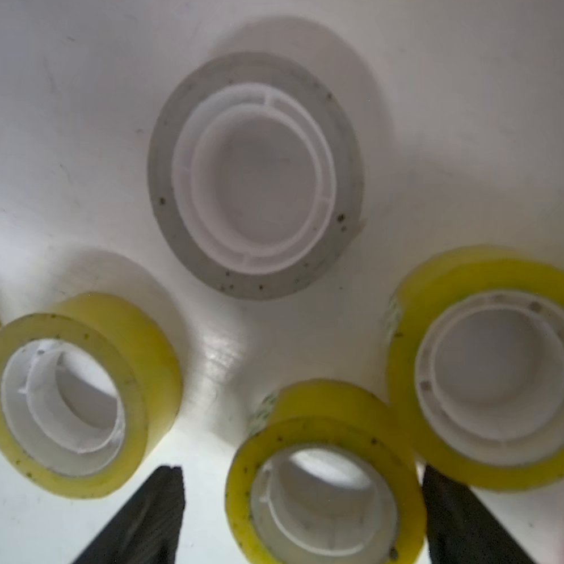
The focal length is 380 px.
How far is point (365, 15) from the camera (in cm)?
8.4
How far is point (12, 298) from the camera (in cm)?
11.0
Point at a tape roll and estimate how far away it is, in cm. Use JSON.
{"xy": [325, 512], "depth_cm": 10.8}
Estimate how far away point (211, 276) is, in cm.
8.5
